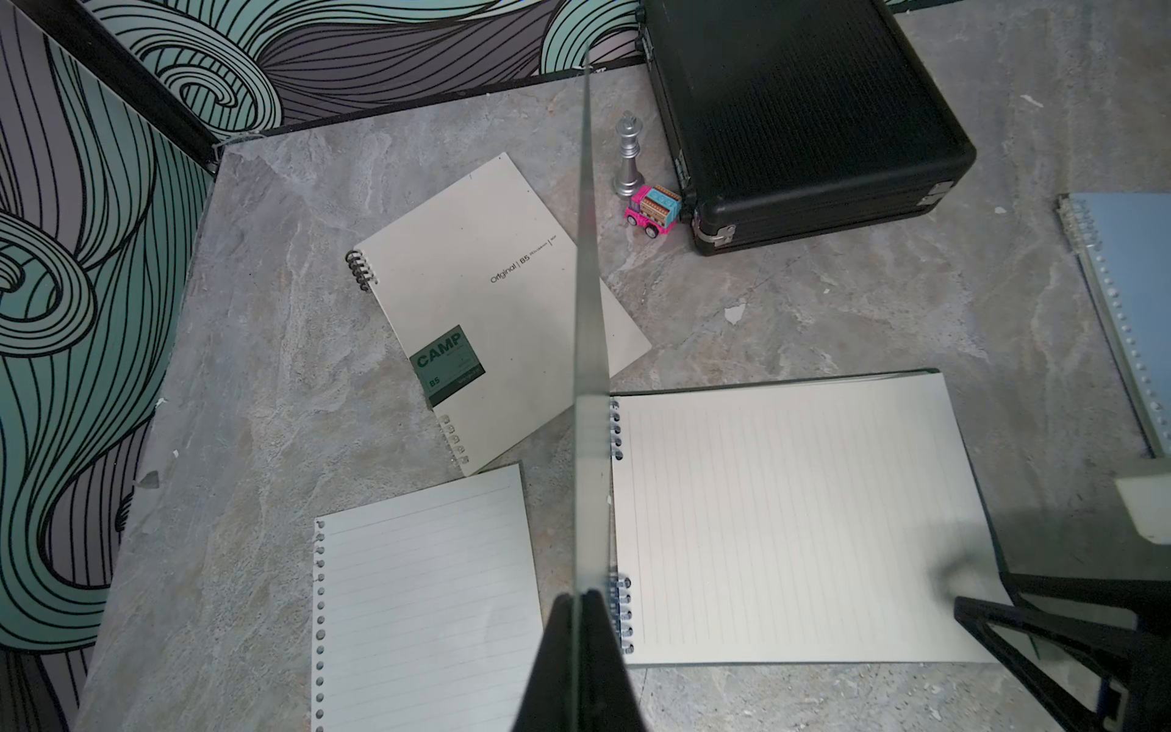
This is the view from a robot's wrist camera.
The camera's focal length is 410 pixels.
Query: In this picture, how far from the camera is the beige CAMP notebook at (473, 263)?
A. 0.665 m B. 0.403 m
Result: B. 0.403 m
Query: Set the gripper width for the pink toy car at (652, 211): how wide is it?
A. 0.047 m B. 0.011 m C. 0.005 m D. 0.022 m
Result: A. 0.047 m
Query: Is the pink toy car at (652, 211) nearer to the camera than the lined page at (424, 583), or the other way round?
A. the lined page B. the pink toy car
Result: A. the lined page
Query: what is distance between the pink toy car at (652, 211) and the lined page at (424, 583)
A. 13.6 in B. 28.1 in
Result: A. 13.6 in
